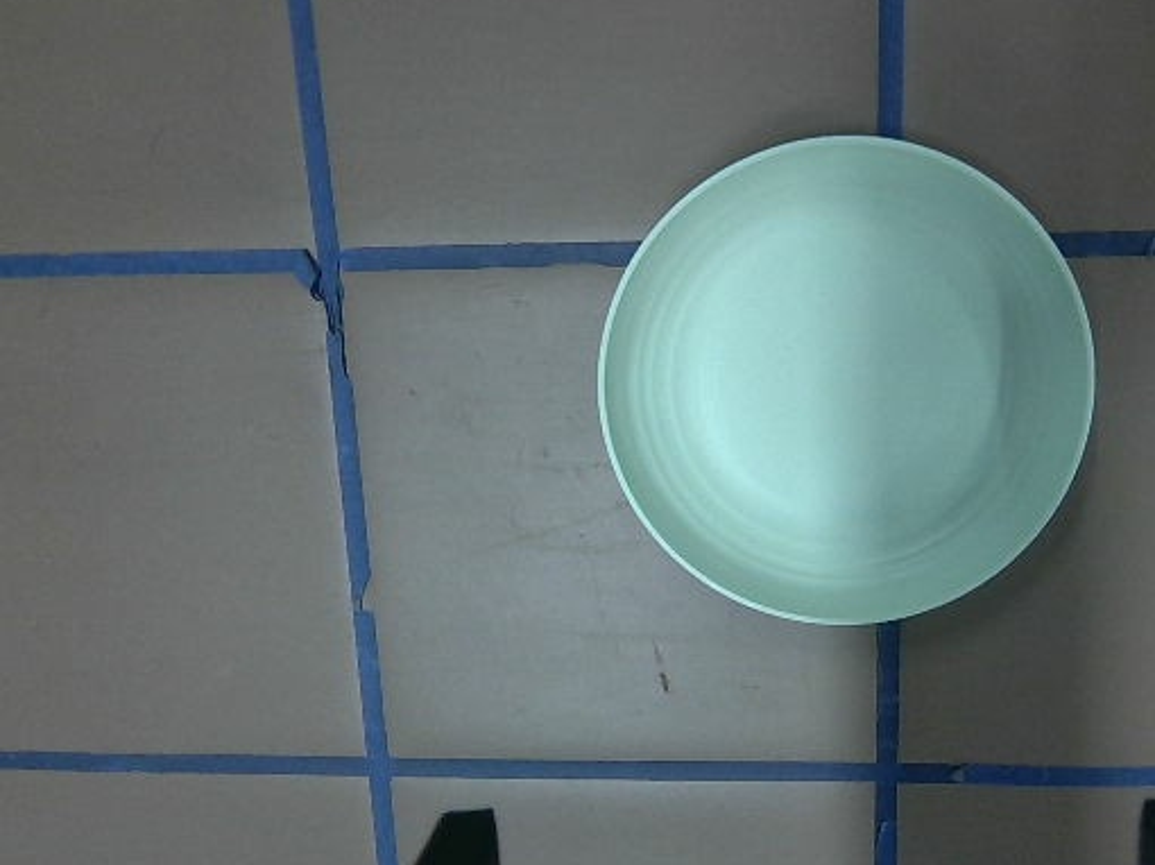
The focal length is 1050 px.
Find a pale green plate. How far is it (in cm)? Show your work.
Pixel: (848, 352)
Edge pixels: (599, 379), (1092, 379)
Apparent size = 1092 − 599 = 493 px
Real size ≈ 20.0 cm
Distance = focal length × real size / apparent size = 1050 × 20.0 / 493 = 42.6 cm
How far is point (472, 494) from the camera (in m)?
0.472
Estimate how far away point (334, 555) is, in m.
0.482
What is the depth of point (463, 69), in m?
0.432
